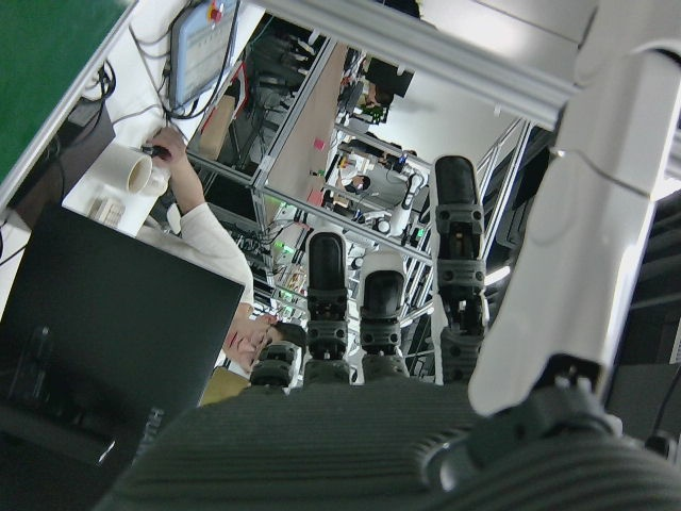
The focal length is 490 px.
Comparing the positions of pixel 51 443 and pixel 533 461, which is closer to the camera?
pixel 533 461

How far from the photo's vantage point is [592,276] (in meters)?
0.089

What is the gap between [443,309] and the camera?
0.185 meters

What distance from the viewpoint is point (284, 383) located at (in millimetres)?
182

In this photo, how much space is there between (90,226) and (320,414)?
0.689 meters

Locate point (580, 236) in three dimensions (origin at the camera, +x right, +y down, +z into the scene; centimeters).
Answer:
(4.4, -0.4, 9.1)

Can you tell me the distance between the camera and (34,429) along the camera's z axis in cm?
62.9

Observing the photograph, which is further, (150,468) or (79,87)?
(79,87)

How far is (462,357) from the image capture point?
0.574ft

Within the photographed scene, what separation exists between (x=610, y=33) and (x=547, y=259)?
0.177 ft

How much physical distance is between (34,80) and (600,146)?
14.43 inches

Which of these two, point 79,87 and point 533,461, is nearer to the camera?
point 533,461

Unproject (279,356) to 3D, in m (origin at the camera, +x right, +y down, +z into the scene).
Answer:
(-0.025, 0.039, 0.198)

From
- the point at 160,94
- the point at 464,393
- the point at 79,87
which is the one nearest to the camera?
the point at 464,393

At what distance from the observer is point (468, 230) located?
0.187m

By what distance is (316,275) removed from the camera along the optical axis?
0.214m

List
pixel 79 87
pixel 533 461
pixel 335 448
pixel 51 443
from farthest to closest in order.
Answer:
pixel 51 443 > pixel 79 87 > pixel 335 448 > pixel 533 461

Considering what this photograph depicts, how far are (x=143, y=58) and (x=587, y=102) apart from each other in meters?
1.027

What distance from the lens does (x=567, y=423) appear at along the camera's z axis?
7.9 cm

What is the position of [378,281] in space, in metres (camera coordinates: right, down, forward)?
(0.016, 0.010, 0.219)

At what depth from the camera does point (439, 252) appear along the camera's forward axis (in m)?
0.188

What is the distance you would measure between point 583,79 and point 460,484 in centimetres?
8.9

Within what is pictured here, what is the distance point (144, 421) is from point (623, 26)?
742 mm
